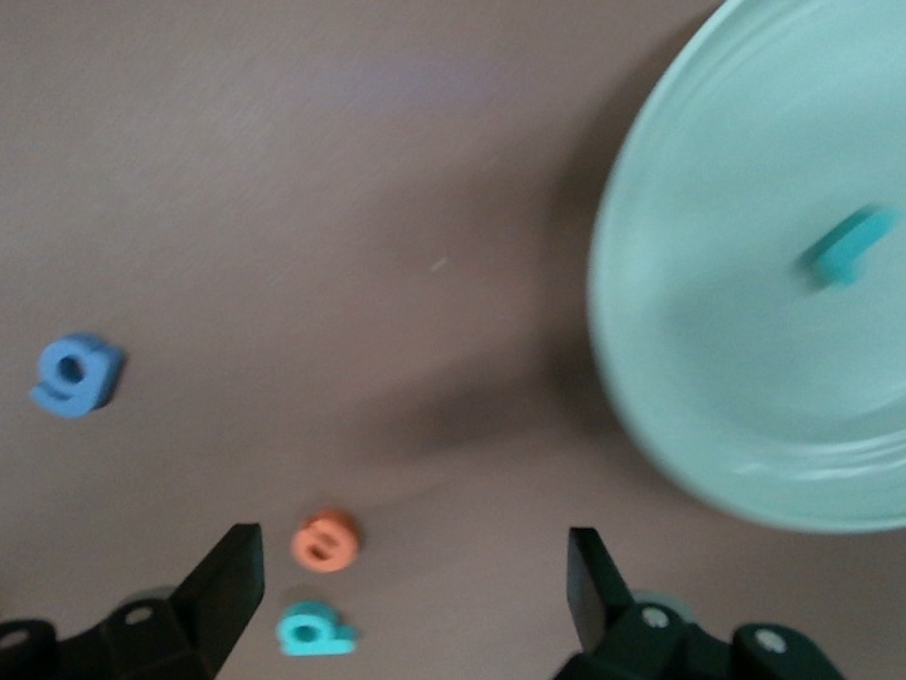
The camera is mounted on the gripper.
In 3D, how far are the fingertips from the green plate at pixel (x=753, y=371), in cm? approximately 13.6 centimeters
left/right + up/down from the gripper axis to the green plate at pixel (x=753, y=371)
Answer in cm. right by 12.1 centimeters / up by 4.4 centimeters
